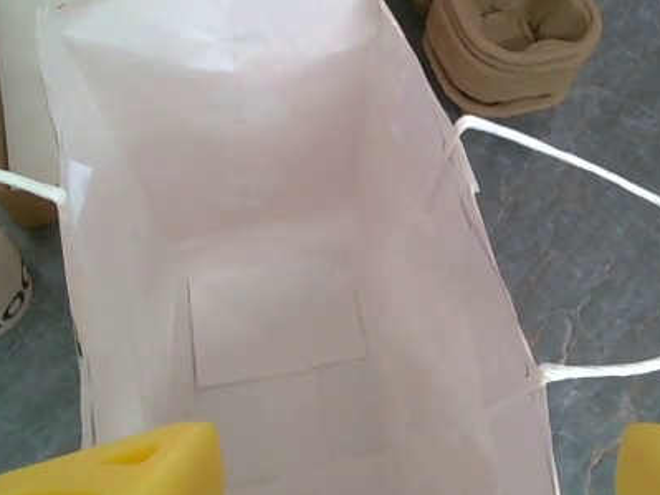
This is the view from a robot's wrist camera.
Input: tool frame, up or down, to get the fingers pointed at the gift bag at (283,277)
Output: It's down in the gripper's frame.
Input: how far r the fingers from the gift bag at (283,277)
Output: Estimated at 14.2 inches.
